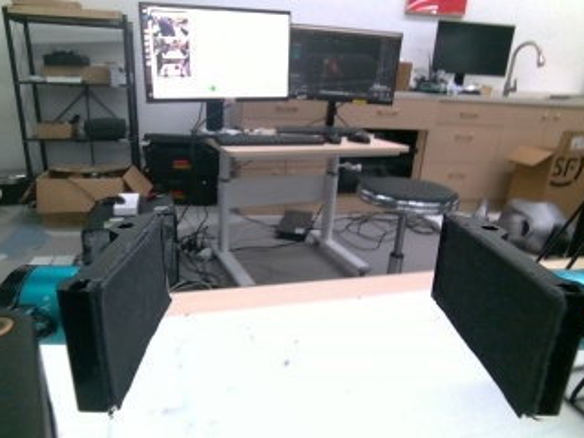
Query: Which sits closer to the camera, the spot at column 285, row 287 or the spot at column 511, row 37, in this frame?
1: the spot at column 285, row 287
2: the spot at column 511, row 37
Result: 1
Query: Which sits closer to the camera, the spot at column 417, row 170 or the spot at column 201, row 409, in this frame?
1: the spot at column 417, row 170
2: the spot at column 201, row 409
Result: 2
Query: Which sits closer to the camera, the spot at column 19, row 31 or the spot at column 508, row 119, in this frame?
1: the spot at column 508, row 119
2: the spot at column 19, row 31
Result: 2
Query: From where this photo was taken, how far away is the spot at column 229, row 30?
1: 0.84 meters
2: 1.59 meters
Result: 2
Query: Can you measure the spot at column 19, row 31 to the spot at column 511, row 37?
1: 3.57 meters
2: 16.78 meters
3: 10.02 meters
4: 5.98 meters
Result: 1
